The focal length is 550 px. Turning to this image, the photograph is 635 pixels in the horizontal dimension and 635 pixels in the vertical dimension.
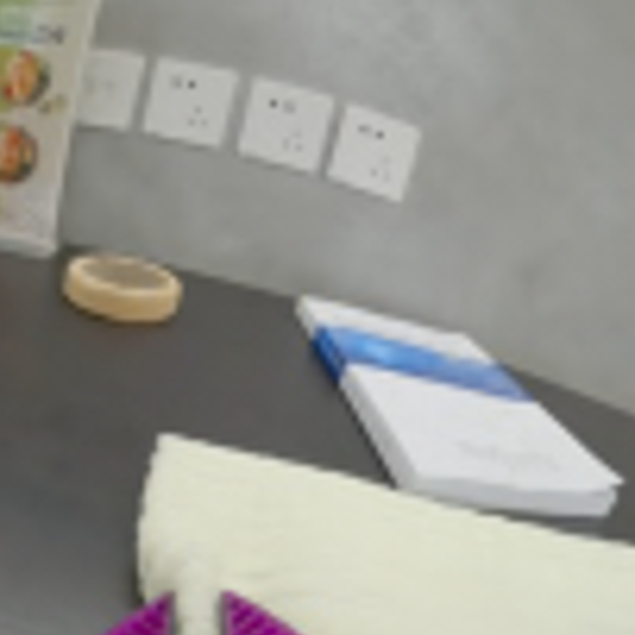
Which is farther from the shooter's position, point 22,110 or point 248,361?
point 22,110

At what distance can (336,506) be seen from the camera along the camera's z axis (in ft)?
0.859

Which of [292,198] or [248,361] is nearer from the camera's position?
[248,361]

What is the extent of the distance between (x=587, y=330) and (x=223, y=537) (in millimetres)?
633

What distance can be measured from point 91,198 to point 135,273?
15.5 cm

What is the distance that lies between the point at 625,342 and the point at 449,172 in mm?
361

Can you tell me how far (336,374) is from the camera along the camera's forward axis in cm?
45.4

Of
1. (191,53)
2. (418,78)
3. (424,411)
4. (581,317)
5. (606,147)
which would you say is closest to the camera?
(424,411)

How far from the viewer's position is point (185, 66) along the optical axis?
1.764ft

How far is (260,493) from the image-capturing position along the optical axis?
0.250m

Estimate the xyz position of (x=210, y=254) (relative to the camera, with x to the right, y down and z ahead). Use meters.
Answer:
(-0.117, -0.072, 0.607)

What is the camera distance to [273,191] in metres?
0.594

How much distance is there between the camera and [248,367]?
0.421m

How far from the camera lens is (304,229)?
61.1cm

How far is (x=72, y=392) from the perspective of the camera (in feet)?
1.008

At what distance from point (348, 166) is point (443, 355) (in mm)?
223

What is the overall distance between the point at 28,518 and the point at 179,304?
322mm

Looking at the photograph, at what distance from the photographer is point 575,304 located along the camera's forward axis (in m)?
0.673

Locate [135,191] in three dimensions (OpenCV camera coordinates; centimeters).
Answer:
(-19.4, -14.3, 57.6)

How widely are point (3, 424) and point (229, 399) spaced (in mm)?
153

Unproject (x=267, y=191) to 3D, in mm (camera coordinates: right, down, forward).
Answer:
(-50, -138, 593)

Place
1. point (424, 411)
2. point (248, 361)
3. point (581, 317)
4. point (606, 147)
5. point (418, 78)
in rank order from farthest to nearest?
point (581, 317), point (606, 147), point (418, 78), point (248, 361), point (424, 411)

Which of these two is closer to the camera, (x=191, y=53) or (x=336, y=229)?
(x=191, y=53)
